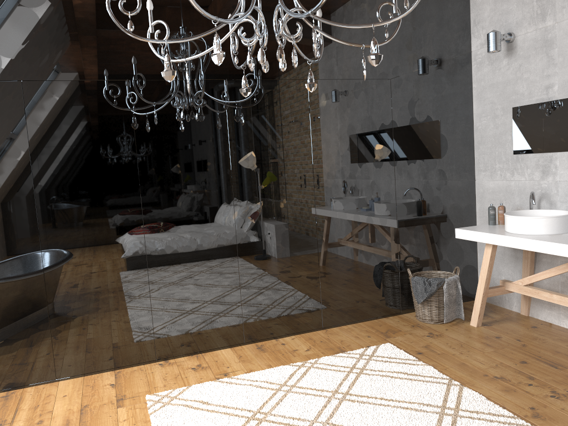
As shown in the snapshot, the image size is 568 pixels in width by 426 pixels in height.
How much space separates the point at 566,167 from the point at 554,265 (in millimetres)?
743

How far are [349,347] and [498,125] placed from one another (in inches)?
87.7

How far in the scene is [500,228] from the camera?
3.72 m

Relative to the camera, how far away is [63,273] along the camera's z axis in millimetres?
3298

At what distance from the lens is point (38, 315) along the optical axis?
3260mm

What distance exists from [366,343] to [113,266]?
190 cm

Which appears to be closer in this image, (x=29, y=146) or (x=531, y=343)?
(x=29, y=146)

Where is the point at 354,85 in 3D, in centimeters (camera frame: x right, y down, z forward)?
(57, -102, 395)

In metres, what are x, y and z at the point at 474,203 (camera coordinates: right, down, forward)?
(1.72, -0.08, 4.45)

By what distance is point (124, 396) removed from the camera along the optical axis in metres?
3.04

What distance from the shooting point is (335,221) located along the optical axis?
3975mm

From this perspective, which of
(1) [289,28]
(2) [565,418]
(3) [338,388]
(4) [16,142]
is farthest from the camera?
(1) [289,28]

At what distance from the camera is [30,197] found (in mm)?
3198

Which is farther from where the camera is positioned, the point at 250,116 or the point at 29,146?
the point at 250,116

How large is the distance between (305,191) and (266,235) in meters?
0.47

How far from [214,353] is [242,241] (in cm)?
86

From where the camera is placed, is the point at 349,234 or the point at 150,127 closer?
the point at 150,127

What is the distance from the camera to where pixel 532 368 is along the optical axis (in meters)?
3.05

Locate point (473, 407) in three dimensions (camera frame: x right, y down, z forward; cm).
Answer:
(101, 103, 262)

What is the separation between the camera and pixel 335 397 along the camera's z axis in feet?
9.24

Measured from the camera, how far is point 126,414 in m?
2.81

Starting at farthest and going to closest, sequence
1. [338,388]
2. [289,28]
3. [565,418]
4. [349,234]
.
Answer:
[349,234], [289,28], [338,388], [565,418]

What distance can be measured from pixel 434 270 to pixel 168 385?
2.47 metres
